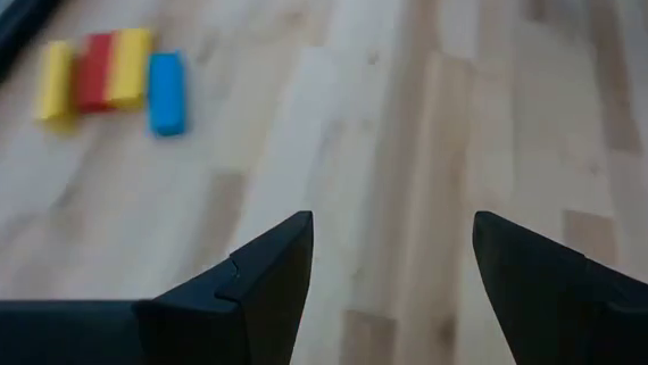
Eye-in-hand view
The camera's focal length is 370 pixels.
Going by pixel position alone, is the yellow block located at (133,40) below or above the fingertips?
In the frame, the yellow block located at (133,40) is above the fingertips.
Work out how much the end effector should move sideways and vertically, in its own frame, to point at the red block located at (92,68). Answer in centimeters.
To center the red block located at (92,68) on the tool axis, the gripper moves 23.2 centimeters to the left and 2.7 centimeters up.
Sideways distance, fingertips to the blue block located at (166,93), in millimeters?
169 millimeters to the left, more or less.
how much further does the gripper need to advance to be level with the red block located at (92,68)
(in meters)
About 0.213 meters, forward only.
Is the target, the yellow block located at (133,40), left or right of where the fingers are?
Looks like left.
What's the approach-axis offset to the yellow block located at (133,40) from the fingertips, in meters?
Around 0.237 meters forward.
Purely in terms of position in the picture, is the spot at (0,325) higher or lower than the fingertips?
In the picture, the spot at (0,325) appears lower than the fingertips.
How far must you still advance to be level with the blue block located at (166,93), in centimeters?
20.4 centimeters forward.
